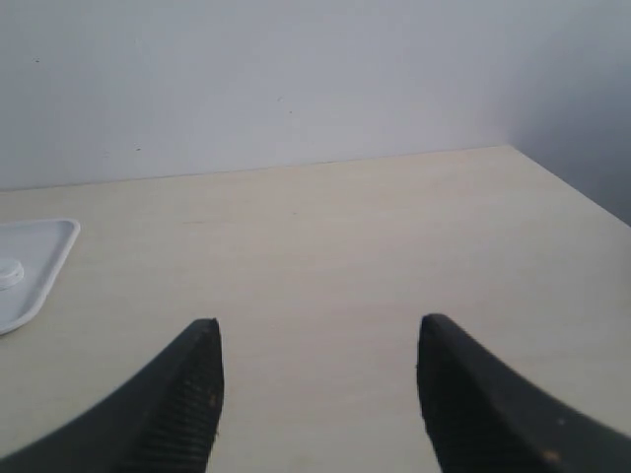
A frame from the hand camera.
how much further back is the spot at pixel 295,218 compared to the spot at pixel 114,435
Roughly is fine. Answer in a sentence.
Relative to the camera, the spot at pixel 295,218 is deeper than the spot at pixel 114,435 by 499 millimeters.
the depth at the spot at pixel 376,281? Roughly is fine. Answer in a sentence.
Looking through the camera, the spot at pixel 376,281 is about 457 millimeters away.
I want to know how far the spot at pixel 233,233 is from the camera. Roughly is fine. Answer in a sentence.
Relative to the camera, the spot at pixel 233,233 sits at a depth of 544 millimeters.
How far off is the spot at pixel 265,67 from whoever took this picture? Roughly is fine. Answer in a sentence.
From the lens, the spot at pixel 265,67 is about 632 millimeters away.
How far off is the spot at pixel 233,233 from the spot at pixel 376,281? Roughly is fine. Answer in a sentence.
The distance separating the spot at pixel 376,281 and the spot at pixel 233,233 is roughly 177 millimeters.
